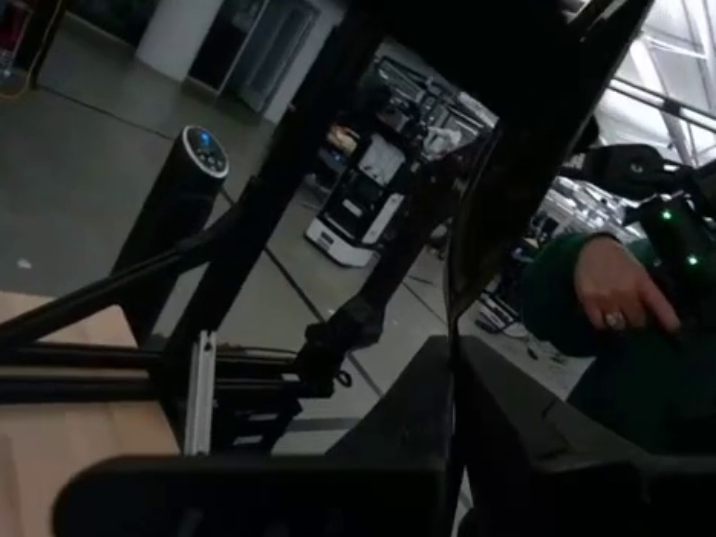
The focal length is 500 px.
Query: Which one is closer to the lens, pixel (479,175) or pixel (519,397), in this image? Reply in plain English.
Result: Between pixel (479,175) and pixel (519,397), the one more in the foreground is pixel (519,397).
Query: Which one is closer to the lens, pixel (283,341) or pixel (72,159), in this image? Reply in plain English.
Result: Between pixel (283,341) and pixel (72,159), the one more in the foreground is pixel (283,341).
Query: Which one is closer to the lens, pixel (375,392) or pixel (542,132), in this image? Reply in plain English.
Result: Between pixel (375,392) and pixel (542,132), the one more in the foreground is pixel (542,132).
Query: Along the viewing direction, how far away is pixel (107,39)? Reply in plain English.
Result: The z-distance from the camera to pixel (107,39) is 5.72 m.
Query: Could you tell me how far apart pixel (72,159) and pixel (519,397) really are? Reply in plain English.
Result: In the real scene, pixel (72,159) and pixel (519,397) are separated by 3.83 m, point to point.
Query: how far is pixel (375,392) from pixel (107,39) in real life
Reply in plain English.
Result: The segment joining pixel (107,39) and pixel (375,392) has a length of 5.14 m.
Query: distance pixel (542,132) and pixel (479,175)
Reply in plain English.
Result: The estimated distance from pixel (479,175) to pixel (542,132) is 0.02 m.
